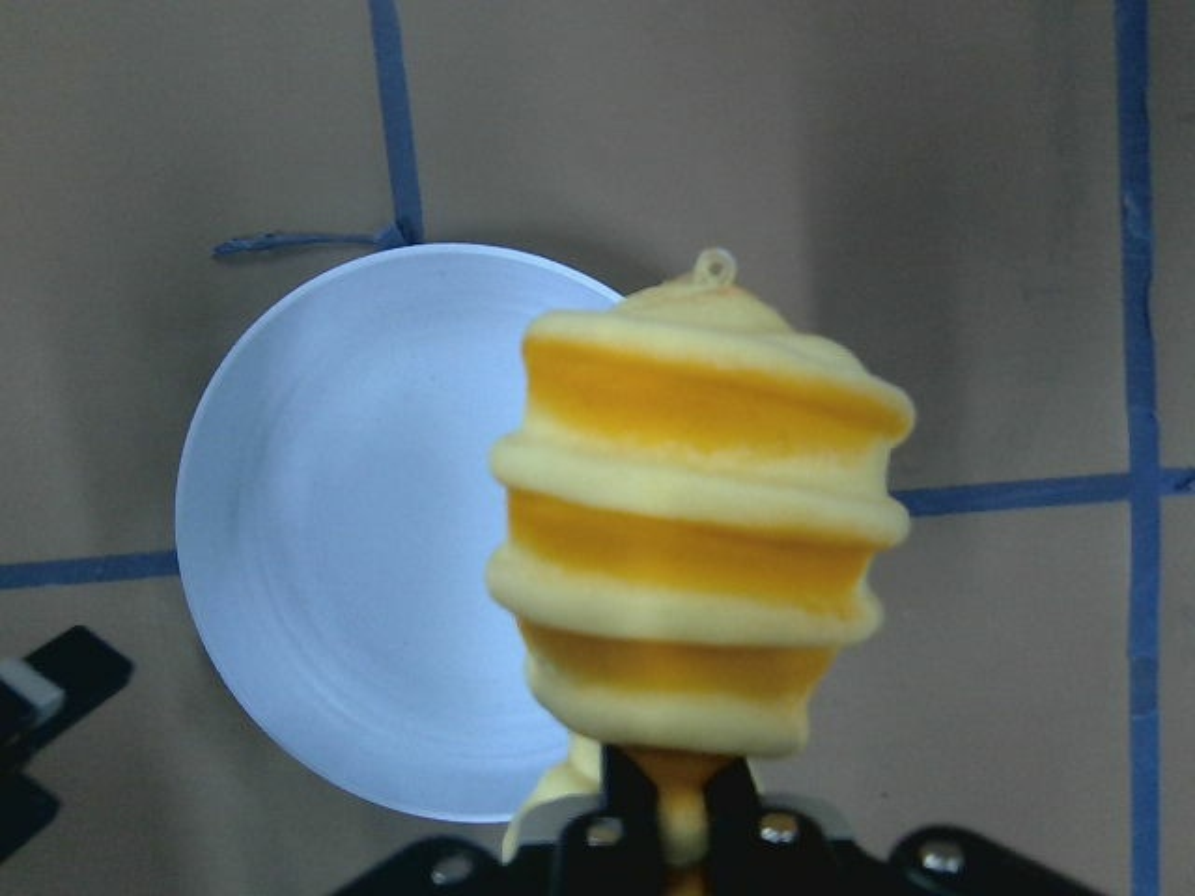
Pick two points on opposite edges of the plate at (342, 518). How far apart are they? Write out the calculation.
True size ≈ 19.3 cm
Opposite edges: (351, 791), (414, 246)
Apparent size = √((414 - 351)² + (791 - 246)²) = 549 px
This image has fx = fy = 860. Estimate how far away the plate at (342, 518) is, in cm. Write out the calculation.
Depth = focal length × true size / apparent size = 860 × 19.3 / 549 = 30.2 cm
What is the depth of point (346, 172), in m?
0.304
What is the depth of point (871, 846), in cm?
32.6
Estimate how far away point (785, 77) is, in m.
0.287
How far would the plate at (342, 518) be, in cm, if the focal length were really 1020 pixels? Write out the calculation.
Depth = focal length × true size / apparent size = 1020 × 19.3 / 549 = 35.9 cm
